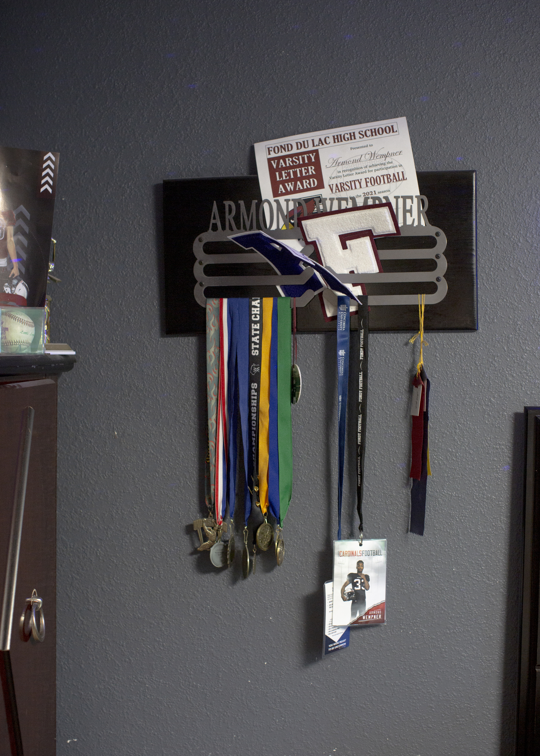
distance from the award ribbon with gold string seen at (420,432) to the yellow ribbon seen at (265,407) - 28.8 cm.
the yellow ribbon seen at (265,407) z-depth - 107.4 cm.
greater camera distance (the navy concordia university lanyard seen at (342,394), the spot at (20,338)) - The navy concordia university lanyard seen at (342,394).
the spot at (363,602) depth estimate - 109.2 cm.
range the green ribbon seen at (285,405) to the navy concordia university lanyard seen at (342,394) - 10.4 cm.
